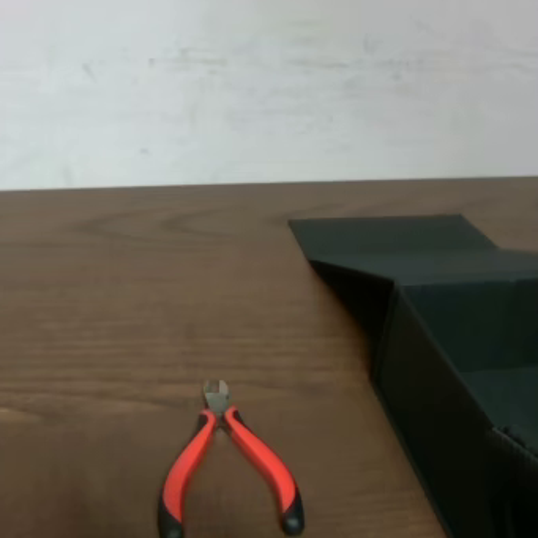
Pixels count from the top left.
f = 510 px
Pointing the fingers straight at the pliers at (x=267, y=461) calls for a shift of 2 cm to the right and 15 cm down.
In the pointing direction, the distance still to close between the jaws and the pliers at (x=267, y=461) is 14 cm.
